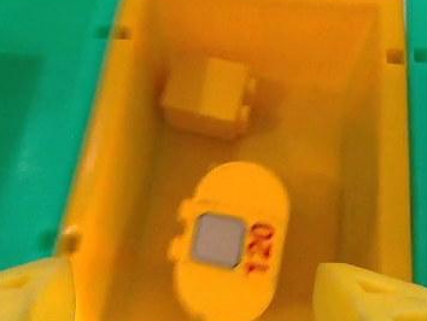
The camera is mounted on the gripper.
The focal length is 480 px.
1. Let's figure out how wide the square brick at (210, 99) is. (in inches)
1.7 in
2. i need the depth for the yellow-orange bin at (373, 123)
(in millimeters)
192 mm
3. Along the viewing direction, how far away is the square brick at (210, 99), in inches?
9.3 in
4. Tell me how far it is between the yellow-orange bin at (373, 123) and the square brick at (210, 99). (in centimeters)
7.9 cm
